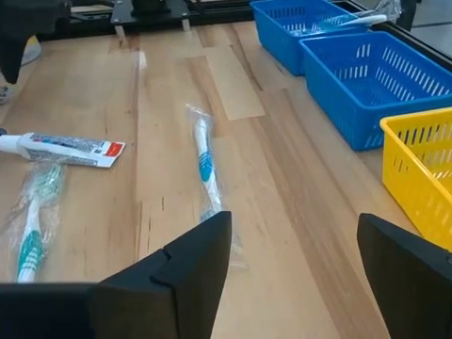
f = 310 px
Question: What lateral offset do the fingertips have to make up to be aligned with the wrapped toothbrush at (204, 161), in millimeters? Roughly is fine. Spell it out.
Answer: Left sixty-seven millimetres.

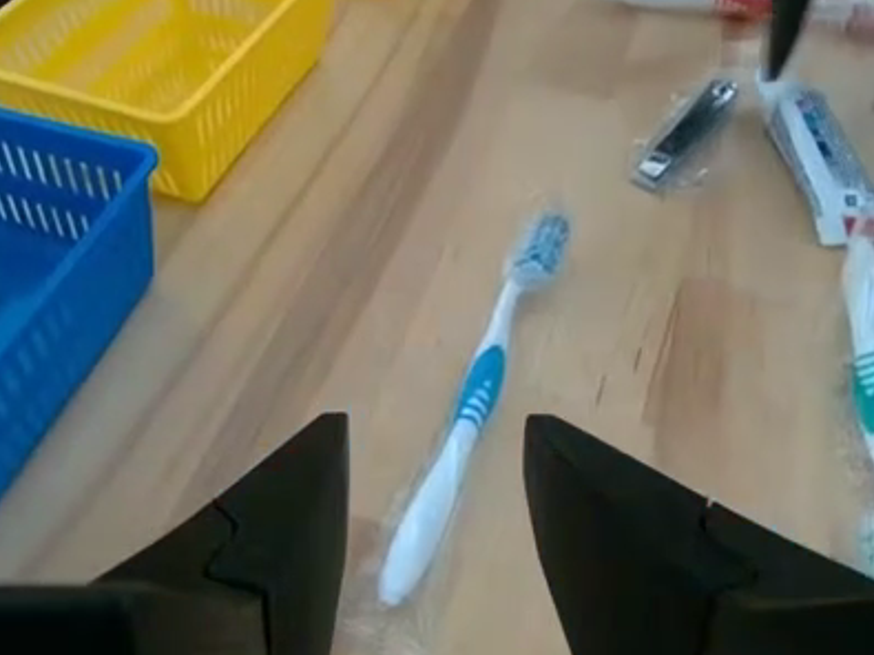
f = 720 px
Question: What lateral offset do the fingertips have to make up to be aligned with the white-and-blue toothbrush at (470, 421), in millimeters? Roughly is fine. Spell it out.
Answer: Right twenty millimetres.

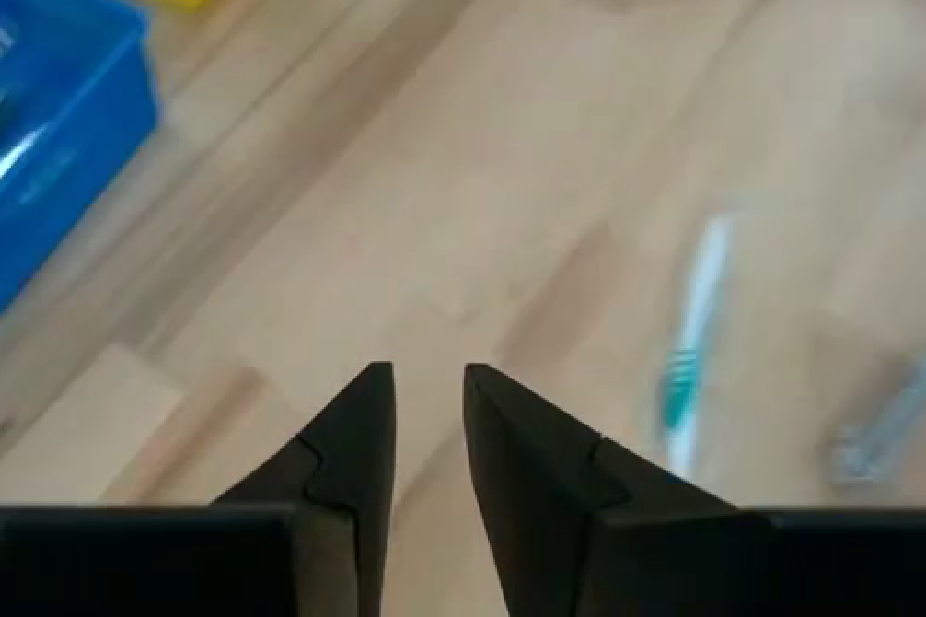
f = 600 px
Question: What lateral offset do the fingertips have to make up to be aligned with the white-and-green toothbrush at (689, 352), in millimeters? Roughly is fine. Spell it out.
Answer: Right one hundred twelve millimetres.

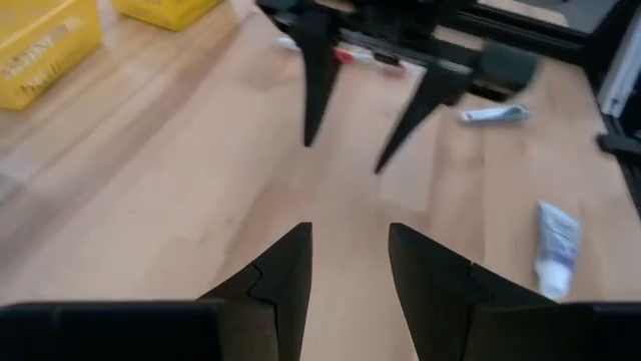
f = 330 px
Question: What lateral offset do the fingertips have to make up to be aligned with the small white tube at (557, 247), in millimeters? Roughly is fine. Spell it out.
Answer: Right one hundred sixty-eight millimetres.

